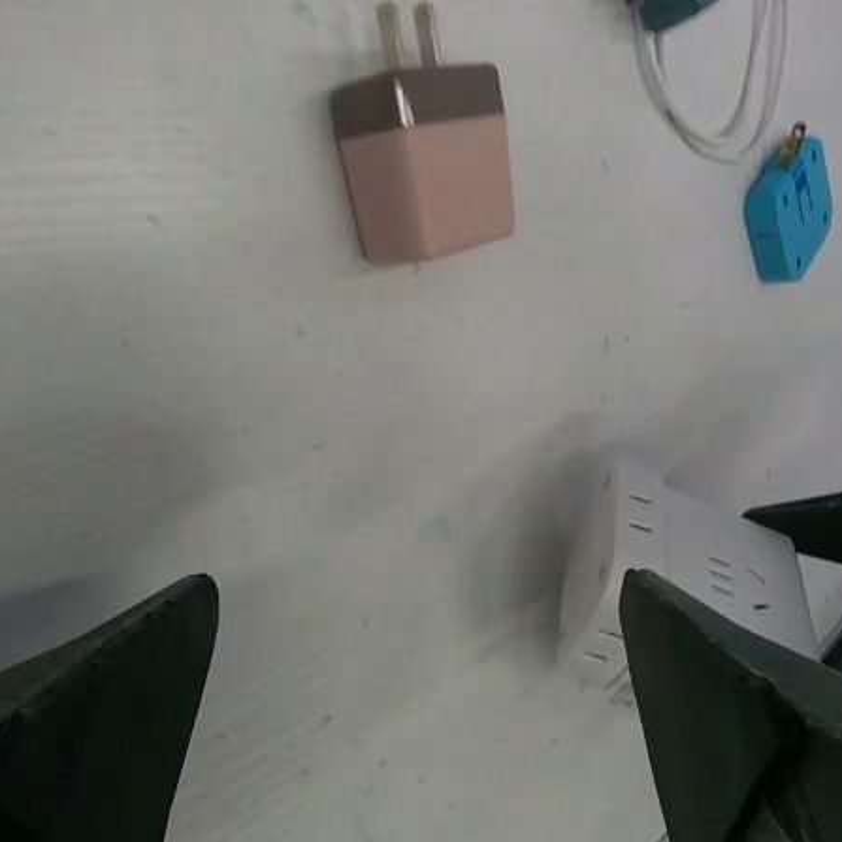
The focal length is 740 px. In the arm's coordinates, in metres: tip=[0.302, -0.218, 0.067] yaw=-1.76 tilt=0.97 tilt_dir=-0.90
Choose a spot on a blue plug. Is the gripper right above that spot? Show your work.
Blue plug: at (790, 202)
Going straight down, the gripper lands at: (268, 524)
Offset right in the picture: about 0.278 m
Offset up in the picture: about 0.113 m
Picture right, in the arm's axes = (cos(yaw), sin(yaw)) = (cos(-1.76), sin(-1.76)) = (-0.188, -0.982)
Picture up, in the arm's axes = (-sin(yaw), cos(yaw)) = (0.982, -0.188)
Move = offset right * picture right + offset up * picture up = 0.278 * (-0.188, -0.982) + 0.113 * (0.982, -0.188) = (0.059, -0.294) m
New position = tip + move = (0.302, -0.218) + (0.059, -0.294) = (0.361, -0.512) m
Length of the move = sqrt(0.059^2 + (-0.294)^2) = 0.300 m
Lined up (within 0.02 m)? 0.300 >= 0.02, so no
